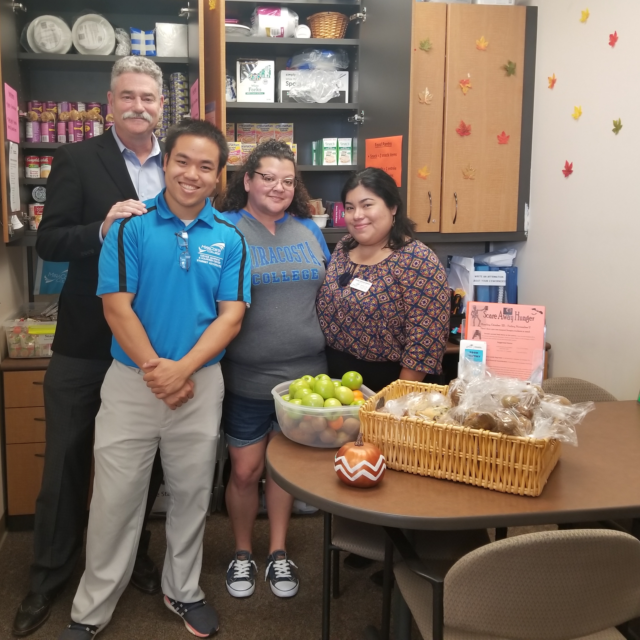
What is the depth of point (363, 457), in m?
1.431
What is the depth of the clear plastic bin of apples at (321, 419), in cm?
167.2
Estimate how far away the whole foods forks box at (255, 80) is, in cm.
306.4
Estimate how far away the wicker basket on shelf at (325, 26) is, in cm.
310.5
